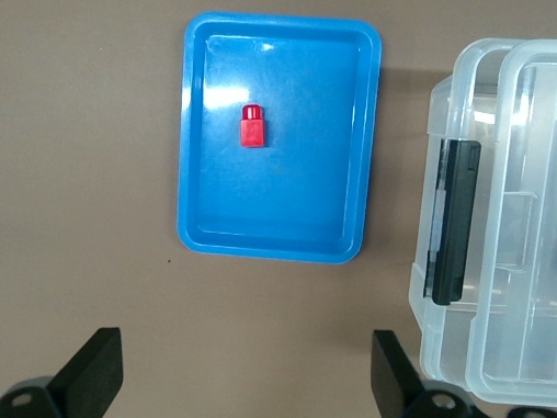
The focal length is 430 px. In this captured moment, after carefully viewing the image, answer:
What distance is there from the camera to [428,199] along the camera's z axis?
23.02 inches

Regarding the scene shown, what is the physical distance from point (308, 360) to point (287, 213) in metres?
0.236

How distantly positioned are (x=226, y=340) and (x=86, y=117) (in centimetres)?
39.8

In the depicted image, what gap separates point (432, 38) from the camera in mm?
578

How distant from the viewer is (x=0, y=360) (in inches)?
27.08

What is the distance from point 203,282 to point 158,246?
88 millimetres

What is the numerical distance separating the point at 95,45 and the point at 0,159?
226 mm

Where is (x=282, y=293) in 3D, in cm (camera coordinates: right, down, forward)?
(0.6, 12.8, 65.3)

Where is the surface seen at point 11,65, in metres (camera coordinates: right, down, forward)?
(-0.387, -0.208, 0.600)

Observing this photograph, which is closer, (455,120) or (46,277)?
(455,120)

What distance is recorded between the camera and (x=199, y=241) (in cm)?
61.9

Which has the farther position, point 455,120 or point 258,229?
point 258,229

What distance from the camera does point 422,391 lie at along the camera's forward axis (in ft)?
0.377

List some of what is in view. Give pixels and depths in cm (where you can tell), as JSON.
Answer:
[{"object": "clear box", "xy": [533, 256]}, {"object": "blue tray", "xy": [293, 200], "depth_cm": 62.6}]

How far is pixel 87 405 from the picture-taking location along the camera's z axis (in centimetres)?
12.4

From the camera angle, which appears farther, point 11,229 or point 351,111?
point 11,229

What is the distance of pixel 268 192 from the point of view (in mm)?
625

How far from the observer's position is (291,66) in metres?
0.590
